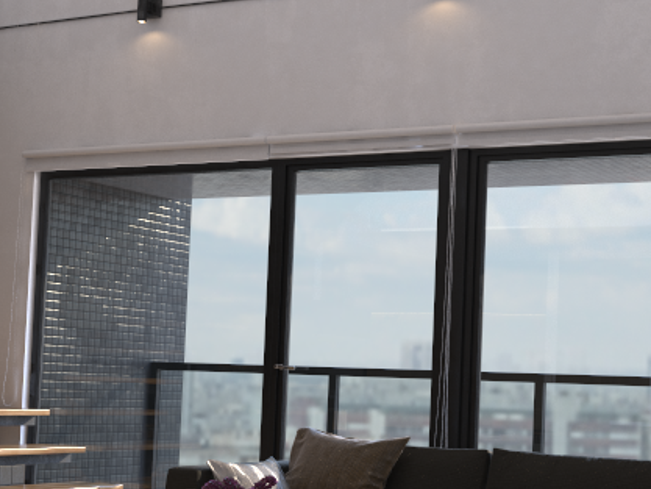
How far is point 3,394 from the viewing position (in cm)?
775

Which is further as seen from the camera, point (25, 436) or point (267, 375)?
point (25, 436)

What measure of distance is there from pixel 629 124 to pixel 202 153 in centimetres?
230

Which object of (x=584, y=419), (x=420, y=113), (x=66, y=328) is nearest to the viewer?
(x=584, y=419)

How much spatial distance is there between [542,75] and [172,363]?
2462 mm

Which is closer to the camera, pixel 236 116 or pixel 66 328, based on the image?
pixel 236 116

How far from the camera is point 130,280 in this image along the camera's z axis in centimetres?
745

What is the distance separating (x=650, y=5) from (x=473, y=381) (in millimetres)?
1857

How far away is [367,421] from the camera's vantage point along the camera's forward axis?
21.7ft

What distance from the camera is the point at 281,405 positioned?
686cm

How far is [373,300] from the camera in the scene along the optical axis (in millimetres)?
6670

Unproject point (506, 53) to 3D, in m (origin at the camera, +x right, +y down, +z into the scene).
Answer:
(0.83, -0.87, 6.34)

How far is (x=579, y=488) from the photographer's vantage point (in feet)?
17.7

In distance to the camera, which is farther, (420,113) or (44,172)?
(44,172)

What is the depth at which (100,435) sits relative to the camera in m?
7.45

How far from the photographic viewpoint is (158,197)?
24.3 feet

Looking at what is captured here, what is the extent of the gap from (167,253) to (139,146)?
580 millimetres

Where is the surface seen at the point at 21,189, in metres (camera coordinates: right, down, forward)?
(-1.67, -0.30, 7.83)

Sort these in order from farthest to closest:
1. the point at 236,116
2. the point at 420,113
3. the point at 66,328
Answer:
the point at 66,328, the point at 236,116, the point at 420,113

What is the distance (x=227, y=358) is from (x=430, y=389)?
1.16 meters

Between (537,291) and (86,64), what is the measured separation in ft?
9.60

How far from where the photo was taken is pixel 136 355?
7376 mm

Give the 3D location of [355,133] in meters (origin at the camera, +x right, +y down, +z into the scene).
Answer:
(0.14, -0.53, 6.67)
